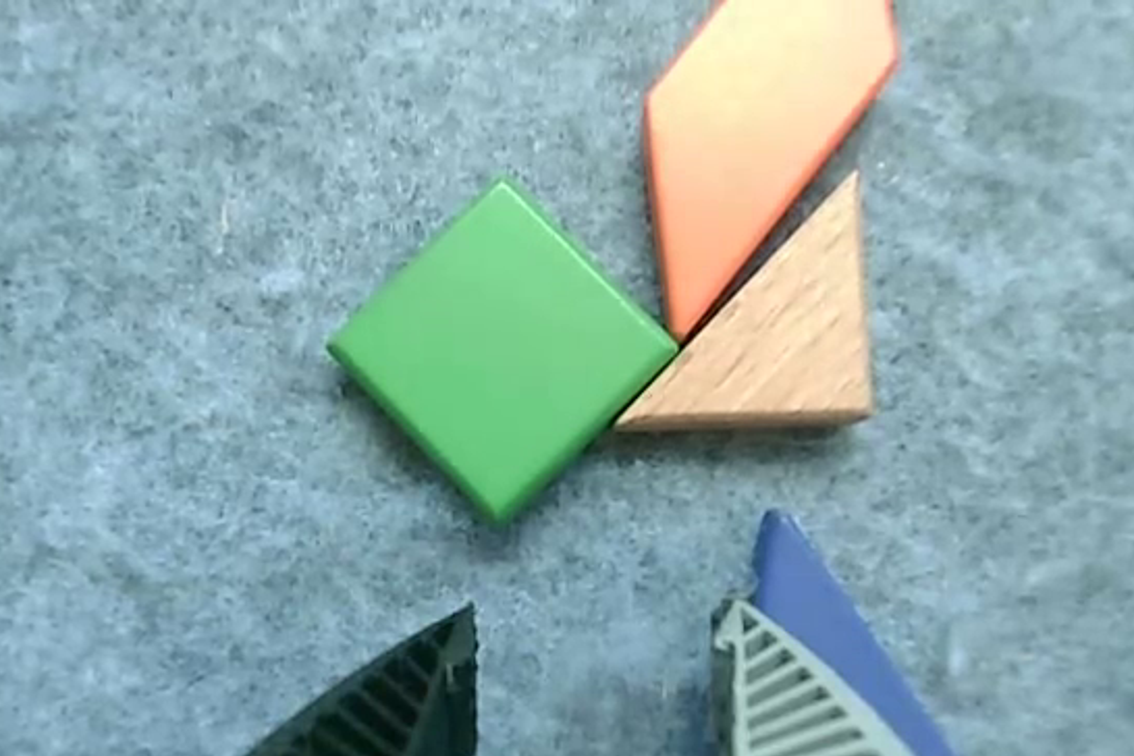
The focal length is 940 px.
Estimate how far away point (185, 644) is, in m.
0.135
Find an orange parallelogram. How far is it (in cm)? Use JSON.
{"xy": [763, 115], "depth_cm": 12.9}
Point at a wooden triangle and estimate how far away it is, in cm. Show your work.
Position in the image: (779, 343)
Edge pixels: (733, 298), (859, 418)
Size in pixels = sqrt((859 - 733)**2 + (418 - 298)**2) = 174 px
Physical size ~ 2.4 cm
Depth = focal length * physical size / size in pixels = 940 * 2.4 / 174 = 13.0 cm
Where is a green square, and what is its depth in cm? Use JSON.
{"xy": [503, 347], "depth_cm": 12.8}
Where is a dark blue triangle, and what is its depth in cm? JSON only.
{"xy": [875, 667], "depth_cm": 12.3}
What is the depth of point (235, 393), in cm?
13.8
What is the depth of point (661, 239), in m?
0.130
